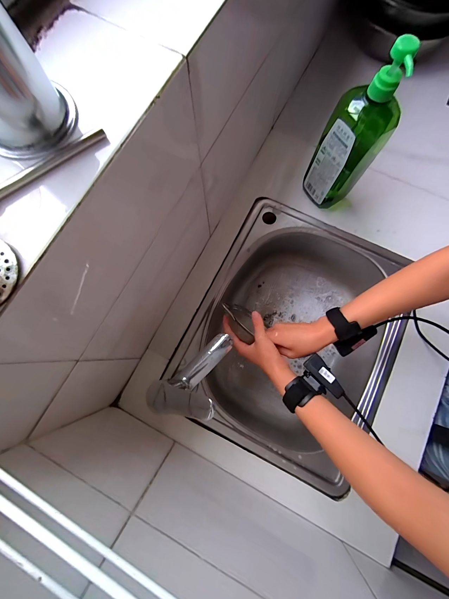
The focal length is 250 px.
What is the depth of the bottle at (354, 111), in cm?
43.8
